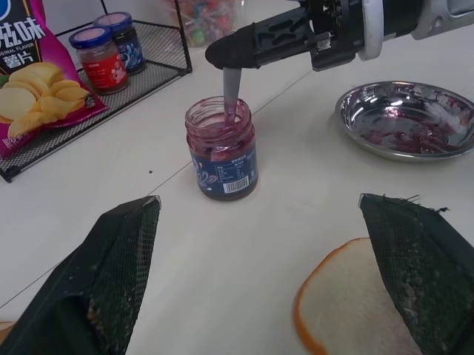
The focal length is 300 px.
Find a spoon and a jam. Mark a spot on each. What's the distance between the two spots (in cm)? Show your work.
Spoon: at (231, 92), depth ~ 23.4 cm
Jam: at (222, 140), depth ~ 22.4 cm
Difference across the image ~ 4.0 cm
Depth difference = 23.4 - 22.4 = 1.0 cm
Straight-line distance = sqrt(difference across the image**2 + depth difference**2) = sqrt(4.0**2 + 1.0**2) = 4.1 cm
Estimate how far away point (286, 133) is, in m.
0.335
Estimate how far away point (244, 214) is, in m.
0.259
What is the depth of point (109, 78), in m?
0.431
